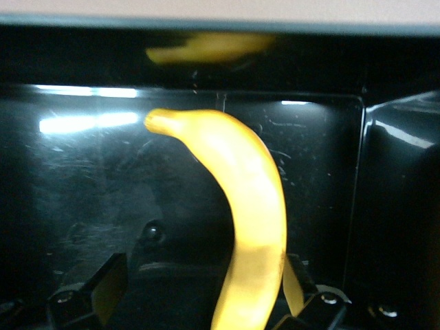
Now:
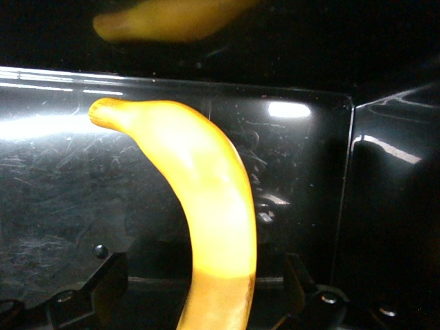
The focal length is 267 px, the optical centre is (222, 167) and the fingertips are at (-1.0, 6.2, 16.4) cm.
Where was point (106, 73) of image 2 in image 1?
[153, 87]
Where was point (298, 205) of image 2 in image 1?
[318, 192]
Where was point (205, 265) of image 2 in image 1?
[246, 240]
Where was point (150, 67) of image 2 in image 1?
[190, 82]
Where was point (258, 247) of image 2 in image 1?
[287, 225]
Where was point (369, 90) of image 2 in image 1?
[377, 95]
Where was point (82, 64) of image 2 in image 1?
[135, 81]
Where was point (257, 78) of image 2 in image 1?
[281, 87]
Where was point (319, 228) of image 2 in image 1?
[335, 212]
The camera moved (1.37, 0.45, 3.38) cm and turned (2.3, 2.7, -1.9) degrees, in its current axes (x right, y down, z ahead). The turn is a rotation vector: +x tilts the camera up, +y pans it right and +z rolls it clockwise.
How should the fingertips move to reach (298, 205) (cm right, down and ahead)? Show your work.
In image 1: (318, 192)
Lens distortion: small
Without the rotation = (318, 192) rotated by (-2.3, -2.7, 1.9) degrees = (303, 205)
Shift in x = 303 − 298 = 5 px, too small to triangulate
Depth ≈ 16.6 cm
Right of the camera = (x − centre x) × depth ÷ focal length = (298 − 222) × 16.6 ÷ 267 = 4.7 cm
Down from the camera = (y − centre y) × depth ÷ focal length = (205 − 167) × 16.6 ÷ 267 = 2.4 cm
From the fingertips = (right, down, depth) − fingertips = (4.7, 2.4, 16.6) − (-1.0, 6.2, 16.4) = (5.7, -3.8, 0.2) cm
Would closing now pinch that exact spot? no
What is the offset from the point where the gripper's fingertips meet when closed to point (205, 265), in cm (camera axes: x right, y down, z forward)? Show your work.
In image 1: (246, 240)
Lens distortion: small
Without the rotation = (246, 240) rotated by (-2.3, -2.7, 1.9) degrees = (231, 252)
Shift in x = 231 − 205 = 26 px
Pixels from centre = 231 − 222 = 9 px
Depth = (focal length × move right − pixels from centre × move ahead) ÷ shift = (267 × 1.37 − 9 × 3.38) ÷ 26 = (365.79 − 30.42) ÷ 26 = 335.37 ÷ 26 = 12.9 cm
Right of the camera = (x − centre x) × depth ÷ focal length = (205 − 222) × 12.9 ÷ 267 = -0.8 cm
Down from the camera = (y − centre y) × depth ÷ focal length = (265 − 167) × 12.9 ÷ 267 = 4.7 cm
From the fingertips = (right, down, depth) − fingertips = (-0.8, 4.7, 12.9) − (-1.0, 6.2, 16.4) = (0.2, -1.5, -3.5) cm
Would closing now pinch that exact spot? maybe
